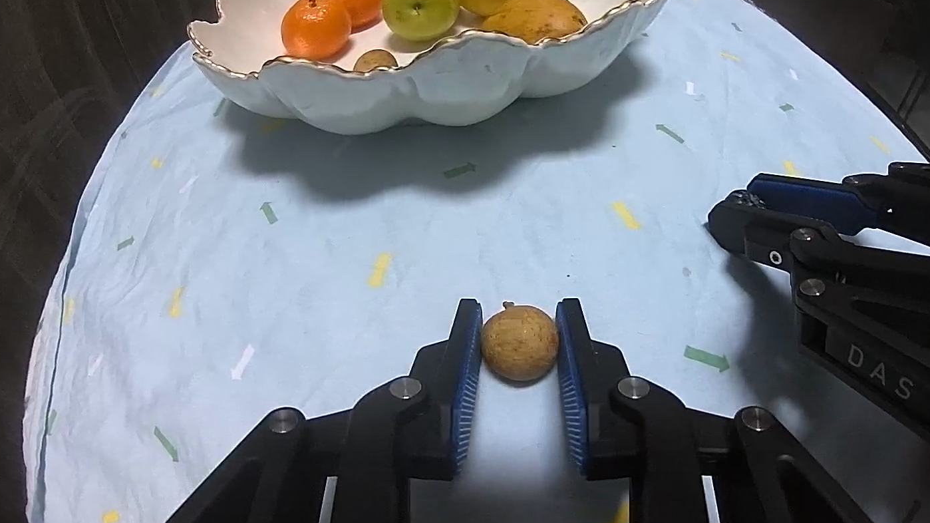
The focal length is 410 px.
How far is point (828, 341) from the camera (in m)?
0.071
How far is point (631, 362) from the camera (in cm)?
11.8
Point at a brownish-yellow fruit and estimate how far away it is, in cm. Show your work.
Pixel: (521, 339)
Endpoints: (513, 380), (524, 305)
Span in pixels = √((524 - 513)² + (380 - 305)²) = 76 px
Real span ≈ 2.1 cm
Depth = focal length × real span / span in pixels = 410 × 2.1 / 76 = 11.3 cm
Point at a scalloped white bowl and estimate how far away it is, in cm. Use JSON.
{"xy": [462, 78], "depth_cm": 13.0}
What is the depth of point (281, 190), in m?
0.168
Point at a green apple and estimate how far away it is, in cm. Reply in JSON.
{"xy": [421, 0], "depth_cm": 21.0}
